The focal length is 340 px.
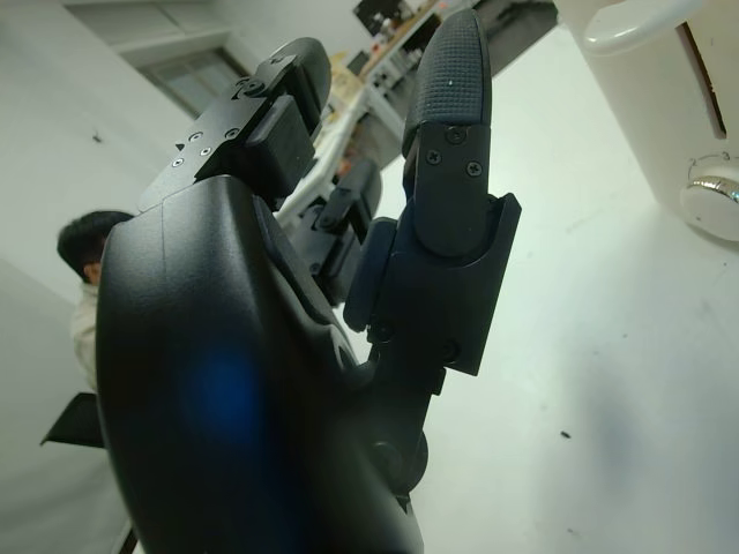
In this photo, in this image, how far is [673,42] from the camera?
97 millimetres

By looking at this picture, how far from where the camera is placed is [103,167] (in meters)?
2.128

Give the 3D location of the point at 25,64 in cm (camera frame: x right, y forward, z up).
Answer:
(-202.7, 199.5, 123.6)

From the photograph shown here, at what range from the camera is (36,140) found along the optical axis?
6.165 feet

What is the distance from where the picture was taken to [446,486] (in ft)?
0.596

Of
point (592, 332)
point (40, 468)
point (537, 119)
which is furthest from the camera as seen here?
point (40, 468)

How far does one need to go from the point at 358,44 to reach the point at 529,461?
4076 mm

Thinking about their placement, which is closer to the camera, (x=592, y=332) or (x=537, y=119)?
(x=592, y=332)

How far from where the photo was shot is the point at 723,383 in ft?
0.400

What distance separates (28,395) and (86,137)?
155.1 centimetres

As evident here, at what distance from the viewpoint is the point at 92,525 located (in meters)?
1.463

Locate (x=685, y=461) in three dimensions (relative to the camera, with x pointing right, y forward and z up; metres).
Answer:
(0.115, 0.118, -0.069)

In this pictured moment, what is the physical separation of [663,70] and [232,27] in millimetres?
4993

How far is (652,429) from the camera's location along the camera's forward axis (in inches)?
5.15

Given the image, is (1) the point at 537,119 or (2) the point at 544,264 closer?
(2) the point at 544,264

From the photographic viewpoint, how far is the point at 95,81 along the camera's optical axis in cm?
233.3

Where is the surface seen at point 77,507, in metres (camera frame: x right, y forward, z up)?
(-1.223, 1.441, -1.037)

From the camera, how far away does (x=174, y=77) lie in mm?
3311

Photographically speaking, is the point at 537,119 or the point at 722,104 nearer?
the point at 722,104

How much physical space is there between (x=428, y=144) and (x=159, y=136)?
10.114 ft

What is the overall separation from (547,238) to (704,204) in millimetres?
112

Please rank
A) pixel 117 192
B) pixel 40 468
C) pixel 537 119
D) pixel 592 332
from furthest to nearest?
pixel 117 192
pixel 40 468
pixel 537 119
pixel 592 332

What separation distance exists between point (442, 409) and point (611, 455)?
3.62 inches
